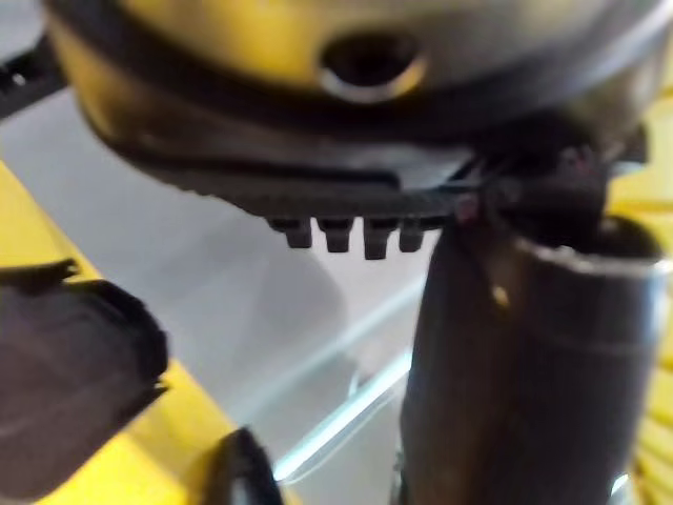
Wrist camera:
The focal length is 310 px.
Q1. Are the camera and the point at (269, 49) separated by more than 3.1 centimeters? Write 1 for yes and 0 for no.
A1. 1

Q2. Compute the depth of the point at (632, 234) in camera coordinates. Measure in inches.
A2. From the viewpoint of this photo, the point at (632, 234) is 1.7 inches away.

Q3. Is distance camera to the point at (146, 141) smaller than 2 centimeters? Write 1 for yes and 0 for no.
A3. 0

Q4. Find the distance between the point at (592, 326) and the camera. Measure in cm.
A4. The depth of the point at (592, 326) is 4.0 centimeters.

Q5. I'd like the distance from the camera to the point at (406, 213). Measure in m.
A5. The camera sees the point at (406, 213) at a depth of 0.070 meters.

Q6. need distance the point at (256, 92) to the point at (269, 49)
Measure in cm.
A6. In the real scene, the point at (256, 92) and the point at (269, 49) are separated by 0.6 centimeters, point to point.

